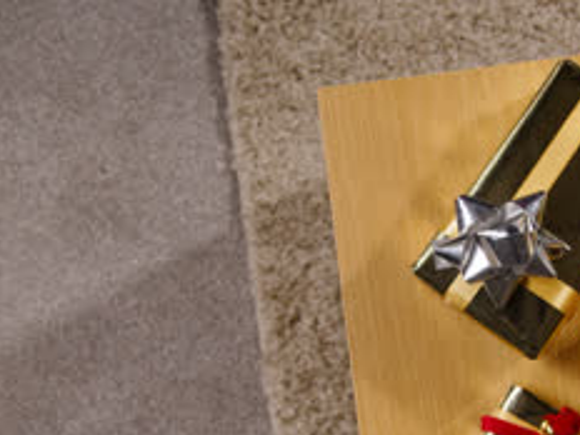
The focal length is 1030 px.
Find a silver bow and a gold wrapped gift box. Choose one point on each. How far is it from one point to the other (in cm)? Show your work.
Silver bow: pixel (498, 243), depth ~ 64.1 cm
Gold wrapped gift box: pixel (576, 203), depth ~ 66.7 cm
Gap in the image plane ~ 6.0 cm
Depth gap = 66.7 - 64.1 = 2.6 cm
Straight-line distance = sqrt(gap in the image plane**2 + depth gap**2) = sqrt(6.0**2 + 2.6**2) = 6.5 cm
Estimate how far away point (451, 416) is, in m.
0.73
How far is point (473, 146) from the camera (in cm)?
73.1
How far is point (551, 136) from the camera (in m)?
0.67
